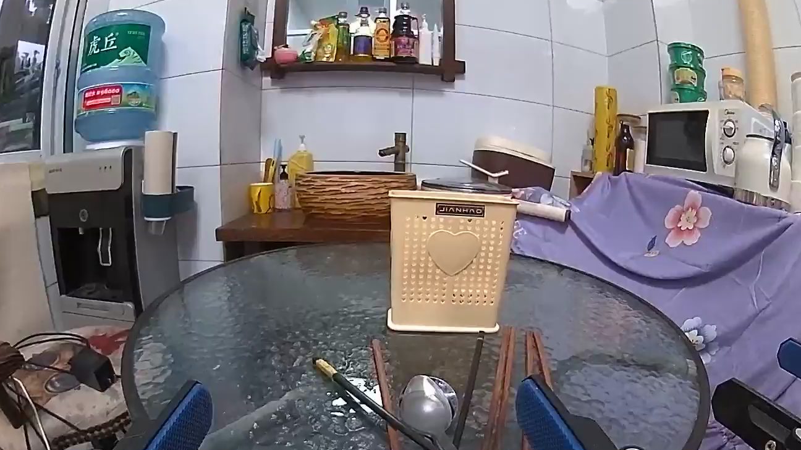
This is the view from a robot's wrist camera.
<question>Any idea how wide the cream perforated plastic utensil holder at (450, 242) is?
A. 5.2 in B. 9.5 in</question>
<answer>A.</answer>
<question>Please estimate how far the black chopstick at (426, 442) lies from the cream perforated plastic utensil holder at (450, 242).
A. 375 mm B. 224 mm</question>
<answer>B.</answer>
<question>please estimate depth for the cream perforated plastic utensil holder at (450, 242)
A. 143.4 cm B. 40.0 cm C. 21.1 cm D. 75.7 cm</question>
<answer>B.</answer>
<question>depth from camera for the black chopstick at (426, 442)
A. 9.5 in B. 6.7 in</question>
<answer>A.</answer>
